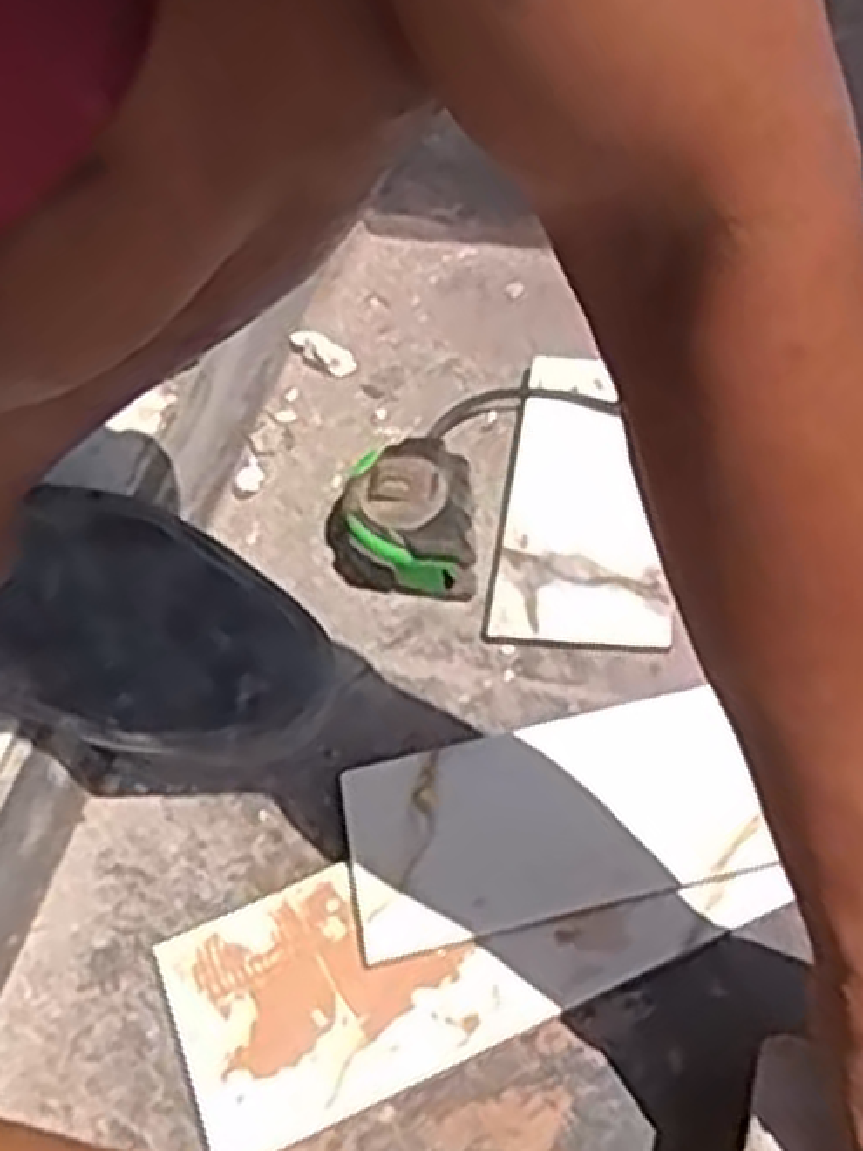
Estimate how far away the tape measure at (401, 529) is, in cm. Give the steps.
Opposite edges: (405, 438), (404, 595)
Physical size ≈ 8.0 cm
Size in the image = √((405 - 404)² + (595 - 438)²) = 157 px
Focal length ≈ 1400 px
Distance from the camera = focal length · physical size / size in the image = 1400 · 8.0 / 157 = 71.3 cm
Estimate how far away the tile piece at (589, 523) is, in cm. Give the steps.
Opposite edges: (595, 359), (574, 648)
Physical size ≈ 15.2 cm
Size in the image = √((595 - 574)² + (648 - 359)²) = 290 px
Distance from the camera = focal length · physical size / size in the image = 1400 · 15.2 / 290 = 73.4 cm
